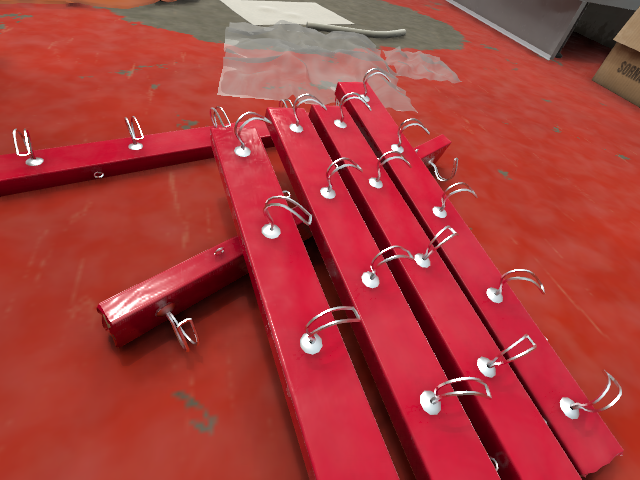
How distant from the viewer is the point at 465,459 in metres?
0.215

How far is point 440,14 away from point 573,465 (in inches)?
55.87

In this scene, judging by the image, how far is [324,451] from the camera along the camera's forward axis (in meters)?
0.197

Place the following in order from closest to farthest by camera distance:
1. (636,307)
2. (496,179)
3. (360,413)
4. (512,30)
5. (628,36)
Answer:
(360,413), (636,307), (496,179), (628,36), (512,30)

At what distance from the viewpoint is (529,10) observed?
3.668ft

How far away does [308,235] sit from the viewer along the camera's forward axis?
36.1 centimetres

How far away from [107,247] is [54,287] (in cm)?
5.1

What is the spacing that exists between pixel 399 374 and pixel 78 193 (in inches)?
13.57

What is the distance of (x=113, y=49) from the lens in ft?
2.009

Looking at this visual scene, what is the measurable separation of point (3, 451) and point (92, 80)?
1.636 feet

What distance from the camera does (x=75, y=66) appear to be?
54.7 centimetres

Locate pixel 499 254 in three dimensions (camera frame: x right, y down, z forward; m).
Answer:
(0.200, 0.016, 0.402)

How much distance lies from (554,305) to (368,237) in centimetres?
21.2

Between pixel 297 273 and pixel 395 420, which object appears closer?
pixel 395 420

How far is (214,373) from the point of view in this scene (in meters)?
0.257

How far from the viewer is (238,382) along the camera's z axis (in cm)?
25.6

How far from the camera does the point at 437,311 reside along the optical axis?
0.274 metres

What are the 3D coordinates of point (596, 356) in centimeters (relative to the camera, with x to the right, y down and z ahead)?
(24.8, 10.5, 32.5)

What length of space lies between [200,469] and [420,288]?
0.630ft

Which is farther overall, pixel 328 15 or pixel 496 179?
pixel 328 15

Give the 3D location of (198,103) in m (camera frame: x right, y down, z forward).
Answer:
(-0.178, -0.200, 0.530)

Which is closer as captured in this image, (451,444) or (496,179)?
(451,444)

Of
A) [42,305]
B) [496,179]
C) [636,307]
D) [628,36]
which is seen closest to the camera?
[42,305]
